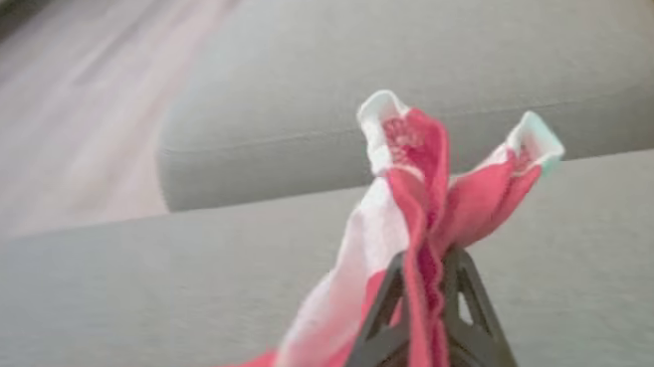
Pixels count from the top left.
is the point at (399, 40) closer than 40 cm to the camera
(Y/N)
N
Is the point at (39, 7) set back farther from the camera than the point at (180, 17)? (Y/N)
Y
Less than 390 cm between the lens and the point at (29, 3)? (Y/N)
Y
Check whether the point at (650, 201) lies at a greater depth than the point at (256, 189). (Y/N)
N
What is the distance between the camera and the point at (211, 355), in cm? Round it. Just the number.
27
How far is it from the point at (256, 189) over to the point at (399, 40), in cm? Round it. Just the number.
21
